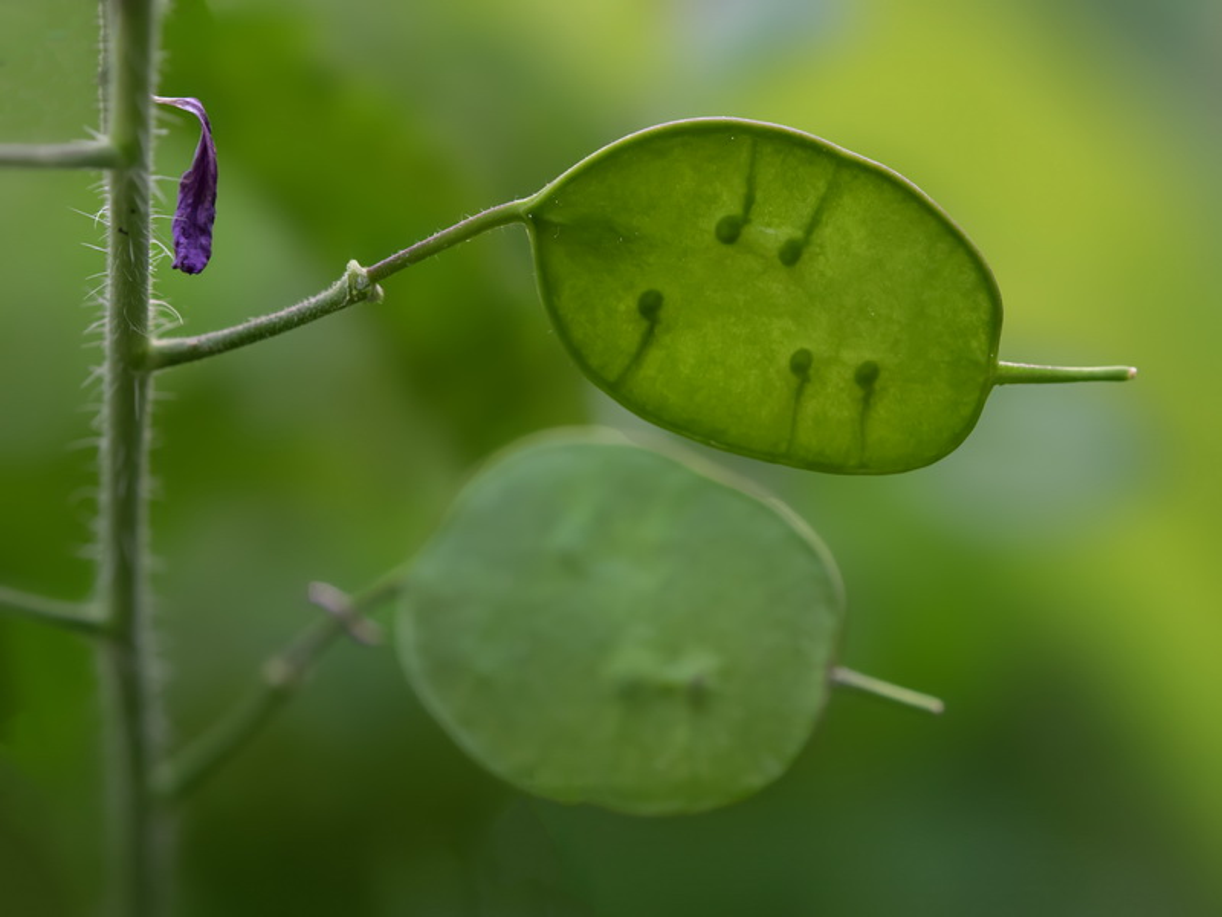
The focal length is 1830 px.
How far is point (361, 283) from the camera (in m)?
0.142
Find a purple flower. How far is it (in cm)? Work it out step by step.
Pixel: (196, 196)
Opposite edges: (194, 272), (197, 100)
Span in pixels = sqrt((197 - 194)**2 + (272 - 100)**2) = 172 px
True span ~ 1.4 cm
Distance = focal length * true span / span in pixels = 1830 * 1.4 / 172 = 14.9 cm
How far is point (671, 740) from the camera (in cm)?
17.5
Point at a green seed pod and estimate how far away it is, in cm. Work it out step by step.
Pixel: (773, 297)
Opposite edges: (526, 210), (1131, 375)
Span in pixels = sqrt((1131 - 526)**2 + (375 - 210)**2) = 627 px
True span ~ 5.0 cm
Distance = focal length * true span / span in pixels = 1830 * 5.0 / 627 = 14.6 cm
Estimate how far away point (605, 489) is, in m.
0.186
